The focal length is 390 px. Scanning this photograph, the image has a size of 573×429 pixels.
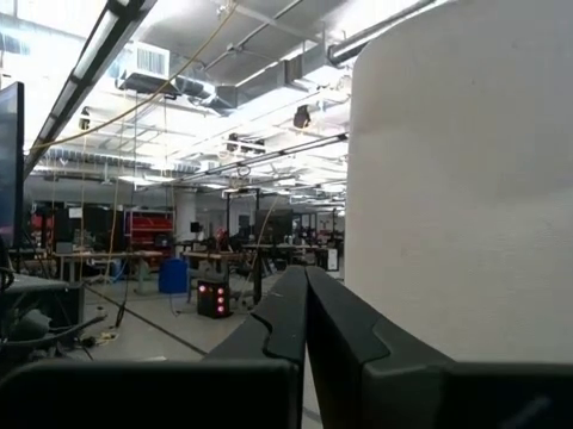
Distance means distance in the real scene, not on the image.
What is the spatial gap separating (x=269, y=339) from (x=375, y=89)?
0.179 metres

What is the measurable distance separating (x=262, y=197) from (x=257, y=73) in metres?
1.941

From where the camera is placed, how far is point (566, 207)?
0.159 m

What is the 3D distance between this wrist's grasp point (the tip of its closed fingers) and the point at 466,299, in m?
0.099

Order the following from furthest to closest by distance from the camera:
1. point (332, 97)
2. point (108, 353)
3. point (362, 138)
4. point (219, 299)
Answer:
point (219, 299) → point (332, 97) → point (108, 353) → point (362, 138)

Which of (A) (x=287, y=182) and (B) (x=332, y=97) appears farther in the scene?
(A) (x=287, y=182)

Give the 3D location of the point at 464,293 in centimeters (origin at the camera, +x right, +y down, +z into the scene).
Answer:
(7.8, 3.5, 17.4)

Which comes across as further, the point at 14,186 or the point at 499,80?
the point at 14,186

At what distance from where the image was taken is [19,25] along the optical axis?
10.175 feet

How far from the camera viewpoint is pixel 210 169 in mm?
5153

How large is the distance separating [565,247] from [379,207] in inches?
3.19

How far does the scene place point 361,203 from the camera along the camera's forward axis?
0.219 m

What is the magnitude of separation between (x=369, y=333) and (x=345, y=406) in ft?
0.047

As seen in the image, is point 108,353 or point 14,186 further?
point 108,353

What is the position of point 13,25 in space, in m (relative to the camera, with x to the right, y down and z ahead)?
(-2.251, -1.561, 3.078)

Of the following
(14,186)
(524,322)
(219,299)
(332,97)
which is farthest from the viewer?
(219,299)

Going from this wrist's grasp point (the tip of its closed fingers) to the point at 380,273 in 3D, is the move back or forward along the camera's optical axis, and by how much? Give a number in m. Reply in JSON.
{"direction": "forward", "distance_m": 0.095}

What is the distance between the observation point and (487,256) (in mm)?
171

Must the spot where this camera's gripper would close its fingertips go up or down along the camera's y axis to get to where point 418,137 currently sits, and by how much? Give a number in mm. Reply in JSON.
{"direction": "up", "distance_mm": 57}

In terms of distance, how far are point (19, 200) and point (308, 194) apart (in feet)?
15.608

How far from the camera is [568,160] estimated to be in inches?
6.30

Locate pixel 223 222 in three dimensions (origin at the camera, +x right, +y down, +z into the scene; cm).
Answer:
(-92.1, 11.6, 564.7)

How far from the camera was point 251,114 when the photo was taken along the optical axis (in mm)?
4520

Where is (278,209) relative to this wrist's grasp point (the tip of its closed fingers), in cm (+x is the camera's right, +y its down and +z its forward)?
(-11.8, -9.0, 525.7)

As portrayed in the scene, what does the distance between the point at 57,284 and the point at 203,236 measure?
4.428 m

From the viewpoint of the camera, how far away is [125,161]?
4929 mm

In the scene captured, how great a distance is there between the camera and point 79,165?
187.99 inches
